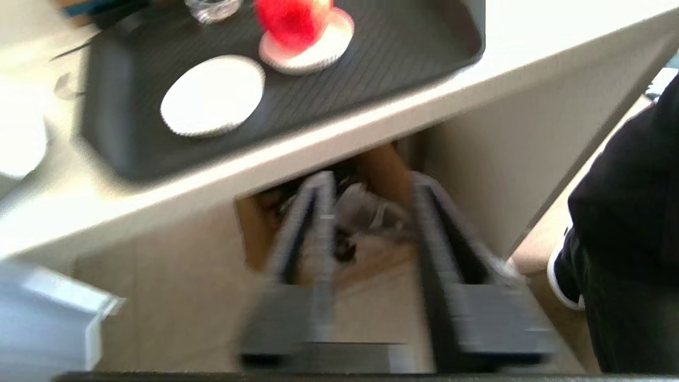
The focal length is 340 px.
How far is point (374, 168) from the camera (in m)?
1.002
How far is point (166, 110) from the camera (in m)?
0.374
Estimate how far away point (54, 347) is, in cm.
29.3
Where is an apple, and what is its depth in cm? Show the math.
Position in the image: (293, 19)
Endpoints: (262, 25), (326, 25)
Span in the image = 326 − 262 = 64 px
True span ≈ 6.7 cm
Distance = focal length × true span ÷ span in the image = 340 × 6.7 ÷ 64 = 35.6 cm
